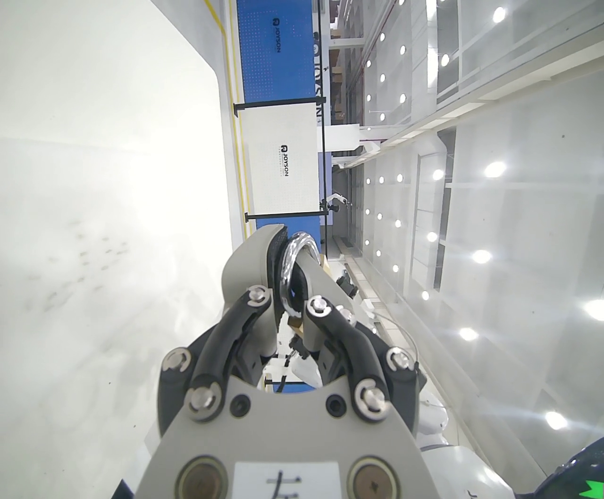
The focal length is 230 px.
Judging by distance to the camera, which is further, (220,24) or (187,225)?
(220,24)

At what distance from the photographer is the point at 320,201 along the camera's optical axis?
3.127 meters

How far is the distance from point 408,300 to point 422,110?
26.814ft

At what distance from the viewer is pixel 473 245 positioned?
795.2 centimetres

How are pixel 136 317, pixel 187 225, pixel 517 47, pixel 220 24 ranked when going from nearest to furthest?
pixel 136 317 → pixel 187 225 → pixel 220 24 → pixel 517 47

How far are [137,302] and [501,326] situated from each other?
9765 millimetres

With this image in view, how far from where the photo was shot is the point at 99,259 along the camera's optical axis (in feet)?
0.747

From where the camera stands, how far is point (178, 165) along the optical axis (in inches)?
14.78

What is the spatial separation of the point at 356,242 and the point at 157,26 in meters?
13.611

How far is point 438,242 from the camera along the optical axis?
930.7 centimetres

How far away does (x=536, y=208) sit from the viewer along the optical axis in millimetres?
6027

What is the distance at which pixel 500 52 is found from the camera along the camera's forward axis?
5712 millimetres

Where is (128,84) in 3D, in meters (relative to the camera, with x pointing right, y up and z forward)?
(-0.200, 0.201, 0.258)

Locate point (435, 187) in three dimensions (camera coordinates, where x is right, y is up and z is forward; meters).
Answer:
(6.038, 2.658, 9.347)

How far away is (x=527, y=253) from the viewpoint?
628.3cm

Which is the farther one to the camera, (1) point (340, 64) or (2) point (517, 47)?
(1) point (340, 64)

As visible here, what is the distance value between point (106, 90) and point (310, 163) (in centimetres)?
288.0

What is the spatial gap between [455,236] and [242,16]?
9.642 m

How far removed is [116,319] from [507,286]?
31.549 feet

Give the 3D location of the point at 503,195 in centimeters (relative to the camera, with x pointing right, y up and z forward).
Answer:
(688.3, 179.6, 700.2)

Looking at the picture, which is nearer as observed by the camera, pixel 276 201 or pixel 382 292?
pixel 276 201

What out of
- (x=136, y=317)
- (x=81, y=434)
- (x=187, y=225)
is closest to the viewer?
(x=81, y=434)

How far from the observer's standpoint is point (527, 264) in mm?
6254
